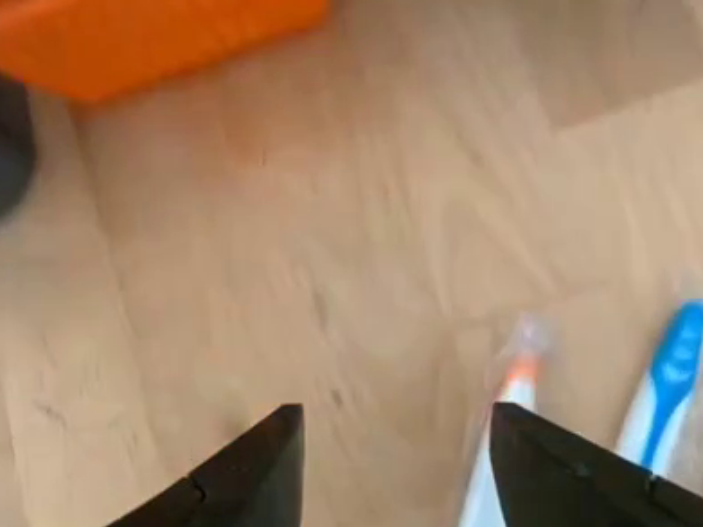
<question>Can you tell me the distance from the gripper's fingers to the blue-and-white toothbrush at (649, 437)? Report lengths in millimeters.</question>
<answer>Something like 74mm.</answer>
